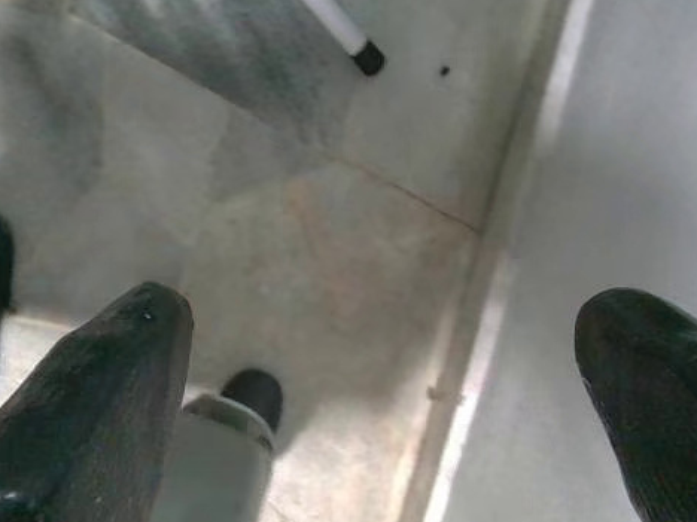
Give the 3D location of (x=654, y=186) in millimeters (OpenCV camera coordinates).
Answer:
(192, -47, 389)

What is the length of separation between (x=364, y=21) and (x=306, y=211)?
0.21 metres

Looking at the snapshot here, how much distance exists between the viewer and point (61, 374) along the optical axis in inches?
2.65

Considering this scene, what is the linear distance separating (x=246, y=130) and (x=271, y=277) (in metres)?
0.16

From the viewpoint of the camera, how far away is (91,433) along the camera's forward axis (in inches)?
2.43

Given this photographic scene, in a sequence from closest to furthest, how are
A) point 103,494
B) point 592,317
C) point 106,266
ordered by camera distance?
point 103,494, point 592,317, point 106,266

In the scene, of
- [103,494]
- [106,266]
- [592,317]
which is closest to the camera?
[103,494]

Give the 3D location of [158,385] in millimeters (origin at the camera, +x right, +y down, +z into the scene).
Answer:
(-26, 17, 82)

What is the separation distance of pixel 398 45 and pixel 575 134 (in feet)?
0.72

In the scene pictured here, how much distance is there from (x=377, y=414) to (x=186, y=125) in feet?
1.19

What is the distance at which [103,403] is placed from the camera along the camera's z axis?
65mm

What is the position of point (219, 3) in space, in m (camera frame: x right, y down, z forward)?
(-0.136, -0.270, 0.641)

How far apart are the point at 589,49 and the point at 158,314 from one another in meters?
0.56

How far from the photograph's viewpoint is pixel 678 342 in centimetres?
7.8

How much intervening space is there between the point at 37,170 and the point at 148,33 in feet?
0.60

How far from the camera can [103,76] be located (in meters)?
0.63

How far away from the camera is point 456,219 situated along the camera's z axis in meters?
0.65

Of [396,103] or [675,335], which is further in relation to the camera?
[396,103]

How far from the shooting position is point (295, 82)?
2.110ft

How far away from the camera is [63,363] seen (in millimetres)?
69

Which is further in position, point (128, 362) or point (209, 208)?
point (209, 208)

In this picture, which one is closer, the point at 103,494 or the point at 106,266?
the point at 103,494

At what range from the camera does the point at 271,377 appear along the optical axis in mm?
631
